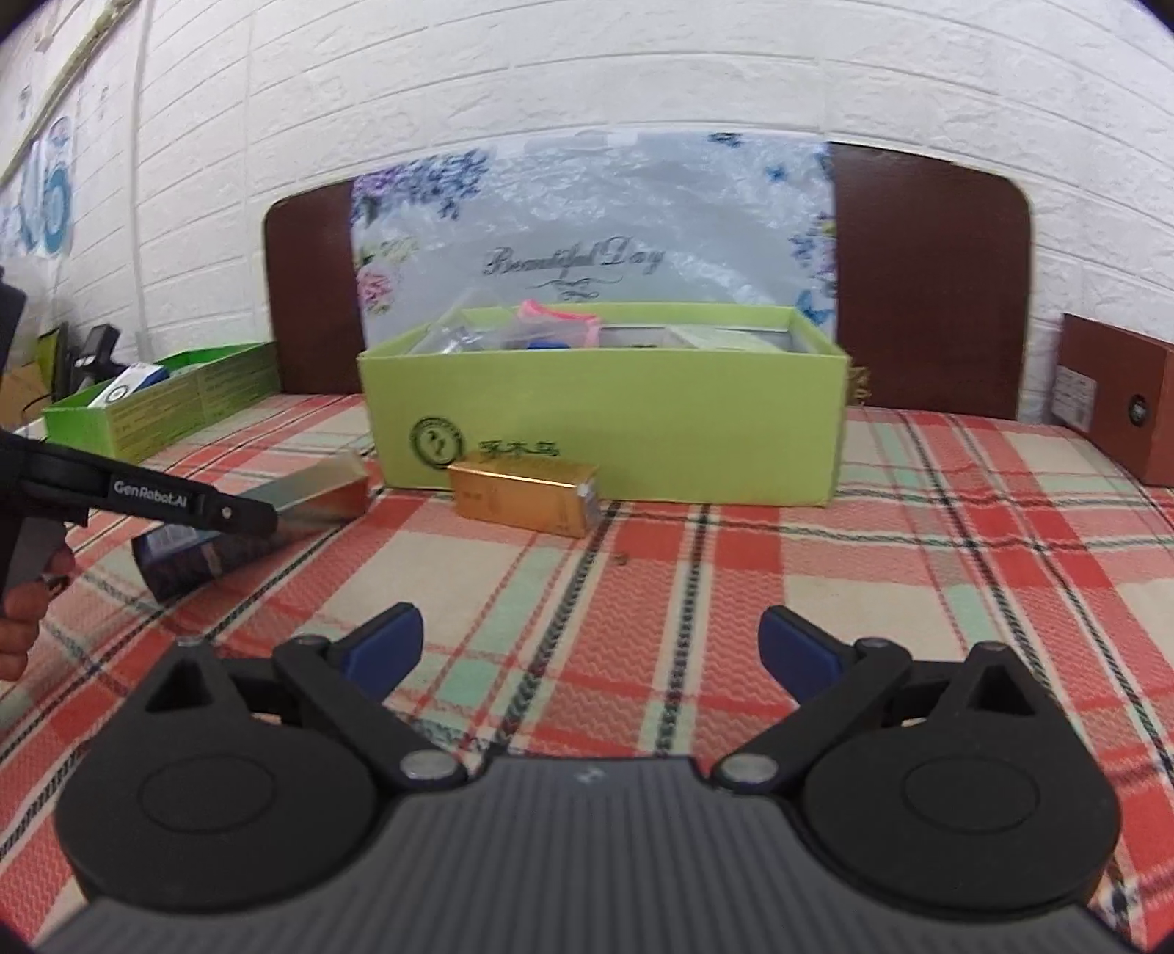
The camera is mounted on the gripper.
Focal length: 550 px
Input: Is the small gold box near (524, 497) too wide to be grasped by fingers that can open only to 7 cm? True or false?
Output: False.
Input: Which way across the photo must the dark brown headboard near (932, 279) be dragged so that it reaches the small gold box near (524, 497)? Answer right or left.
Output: Left.
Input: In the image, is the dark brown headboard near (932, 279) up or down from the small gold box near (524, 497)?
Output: Up.
